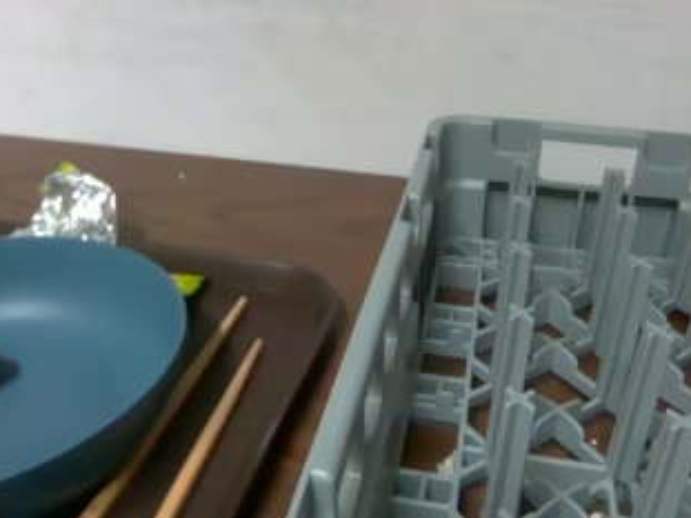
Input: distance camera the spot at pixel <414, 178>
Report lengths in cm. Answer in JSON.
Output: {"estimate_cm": 37.4}
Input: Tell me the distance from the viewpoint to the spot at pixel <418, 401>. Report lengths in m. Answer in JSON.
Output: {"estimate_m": 0.349}
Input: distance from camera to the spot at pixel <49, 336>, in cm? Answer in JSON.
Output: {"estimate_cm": 40.0}
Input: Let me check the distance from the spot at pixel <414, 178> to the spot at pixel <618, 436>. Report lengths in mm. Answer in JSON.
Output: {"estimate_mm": 160}
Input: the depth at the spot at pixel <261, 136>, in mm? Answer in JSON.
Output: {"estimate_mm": 642}
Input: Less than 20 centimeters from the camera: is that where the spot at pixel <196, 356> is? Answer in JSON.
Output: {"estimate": false}
